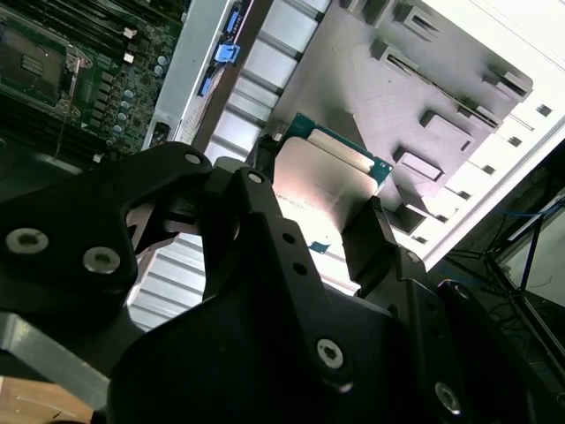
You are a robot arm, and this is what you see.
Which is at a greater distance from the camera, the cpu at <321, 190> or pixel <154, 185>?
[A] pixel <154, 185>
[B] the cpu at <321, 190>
B
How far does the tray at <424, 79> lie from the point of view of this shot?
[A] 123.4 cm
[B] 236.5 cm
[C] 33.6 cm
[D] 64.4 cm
C
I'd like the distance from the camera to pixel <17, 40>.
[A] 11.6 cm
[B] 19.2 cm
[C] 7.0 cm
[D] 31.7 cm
D
